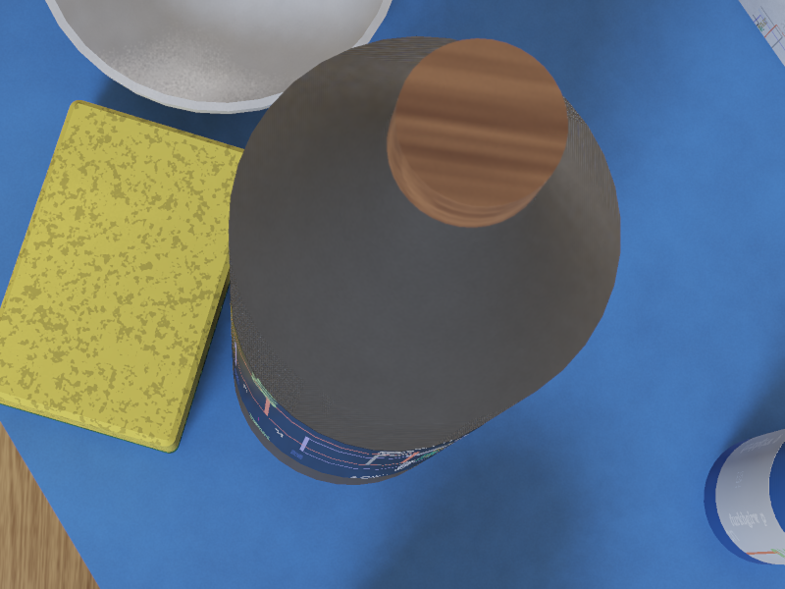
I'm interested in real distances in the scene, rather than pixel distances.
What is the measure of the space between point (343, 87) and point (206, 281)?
0.741 feet

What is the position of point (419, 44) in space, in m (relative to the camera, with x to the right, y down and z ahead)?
(0.006, -0.055, 0.334)

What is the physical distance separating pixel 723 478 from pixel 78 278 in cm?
24.0

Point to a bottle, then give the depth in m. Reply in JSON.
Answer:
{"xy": [412, 252], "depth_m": 0.288}

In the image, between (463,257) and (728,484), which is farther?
(728,484)

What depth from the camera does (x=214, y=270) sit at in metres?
0.533

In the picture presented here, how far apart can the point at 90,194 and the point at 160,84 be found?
5.1 cm

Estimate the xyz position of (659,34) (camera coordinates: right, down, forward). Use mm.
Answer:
(106, -103, 602)

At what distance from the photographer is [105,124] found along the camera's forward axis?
1.767ft

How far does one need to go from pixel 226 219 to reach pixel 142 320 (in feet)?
0.151

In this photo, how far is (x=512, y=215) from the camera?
0.275 m

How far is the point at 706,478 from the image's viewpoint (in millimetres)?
571

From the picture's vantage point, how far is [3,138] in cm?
56.9

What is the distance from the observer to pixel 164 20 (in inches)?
22.79

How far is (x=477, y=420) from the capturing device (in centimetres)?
35.0

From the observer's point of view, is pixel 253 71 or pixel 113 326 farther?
pixel 253 71

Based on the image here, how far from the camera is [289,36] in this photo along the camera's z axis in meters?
0.582

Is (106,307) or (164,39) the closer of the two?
(106,307)
